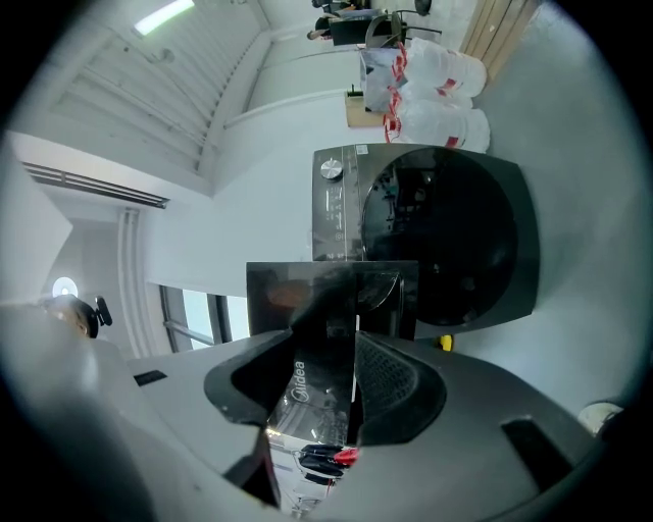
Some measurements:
Taking depth into account, what's the distance between the spot at pixel (264,128) and the spot at pixel (332,181) (feet)? -> ~5.9 ft
The spot at pixel (320,141) is how far from the camera (feet)? -> ~4.3 ft
How far away from the viewer does the spot at pixel (233,225) sit (feet)? -> ~4.8 ft
The spot at pixel (303,208) — depth (feet)? -> ~4.4 ft
How much distance separates the camera from the spot at pixel (396,179) (feet)? -> ~1.1 ft
Measure the spot at pixel (320,141) to the spot at pixel (191,318), straight line. Measure in feet. -> ~10.5 ft
